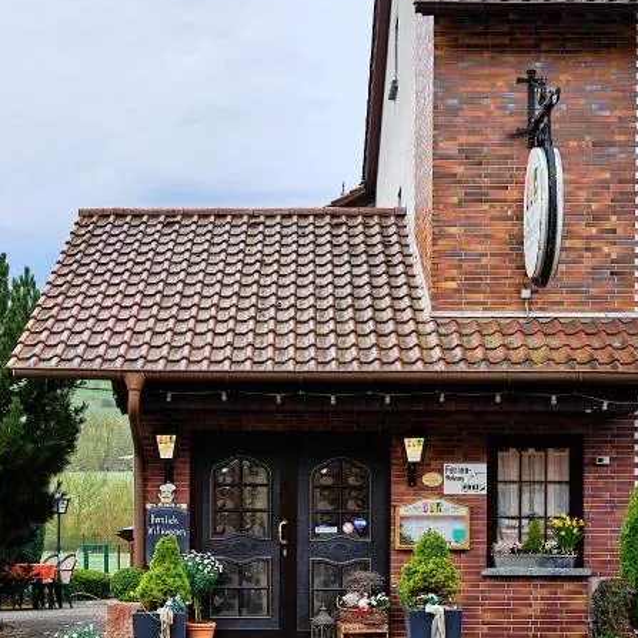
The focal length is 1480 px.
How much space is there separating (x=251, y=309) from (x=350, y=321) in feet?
3.36

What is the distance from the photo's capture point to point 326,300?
14828 millimetres

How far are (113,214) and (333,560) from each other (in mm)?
4947

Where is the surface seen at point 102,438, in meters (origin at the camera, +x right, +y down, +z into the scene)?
(-8.67, 4.79, 59.05)

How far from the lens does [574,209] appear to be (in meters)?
14.5

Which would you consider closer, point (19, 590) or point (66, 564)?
point (19, 590)

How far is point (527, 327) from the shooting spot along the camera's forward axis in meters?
14.2

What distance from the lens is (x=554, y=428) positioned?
14.3m

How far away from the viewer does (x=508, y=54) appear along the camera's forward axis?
1463cm

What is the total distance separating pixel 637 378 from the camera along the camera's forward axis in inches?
526

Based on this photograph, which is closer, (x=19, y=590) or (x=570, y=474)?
(x=570, y=474)

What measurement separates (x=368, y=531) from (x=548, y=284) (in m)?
3.01

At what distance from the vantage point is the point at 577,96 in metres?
14.5

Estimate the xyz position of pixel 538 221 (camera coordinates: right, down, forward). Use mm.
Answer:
(2006, -886, 13466)

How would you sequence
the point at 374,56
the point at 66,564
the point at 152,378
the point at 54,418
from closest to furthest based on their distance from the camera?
the point at 152,378 → the point at 54,418 → the point at 374,56 → the point at 66,564

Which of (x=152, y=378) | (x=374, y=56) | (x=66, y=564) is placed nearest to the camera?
(x=152, y=378)

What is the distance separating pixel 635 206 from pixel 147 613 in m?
6.33

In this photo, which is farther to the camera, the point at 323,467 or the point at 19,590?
the point at 19,590

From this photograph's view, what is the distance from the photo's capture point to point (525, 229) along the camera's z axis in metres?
14.2

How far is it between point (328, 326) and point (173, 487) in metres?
2.18

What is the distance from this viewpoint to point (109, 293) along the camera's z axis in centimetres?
1505

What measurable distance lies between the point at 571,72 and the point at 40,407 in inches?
280

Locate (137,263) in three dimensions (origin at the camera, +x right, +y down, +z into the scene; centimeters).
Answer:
(-193, -59, 1573)
